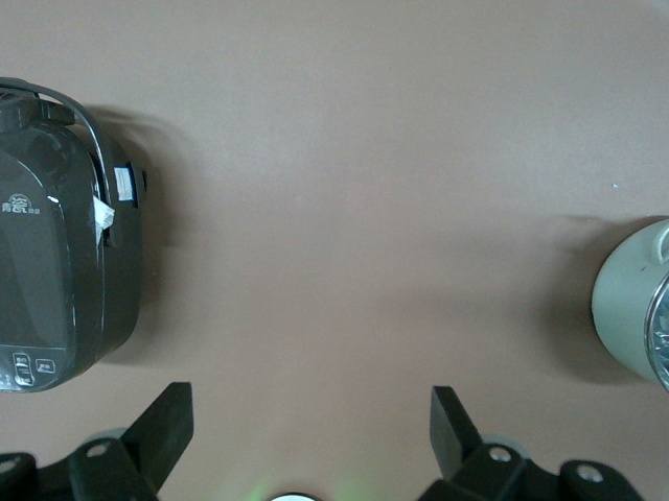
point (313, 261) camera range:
25.1 in
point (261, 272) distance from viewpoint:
25.4 in
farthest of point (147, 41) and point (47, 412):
point (47, 412)
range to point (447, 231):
24.5 in
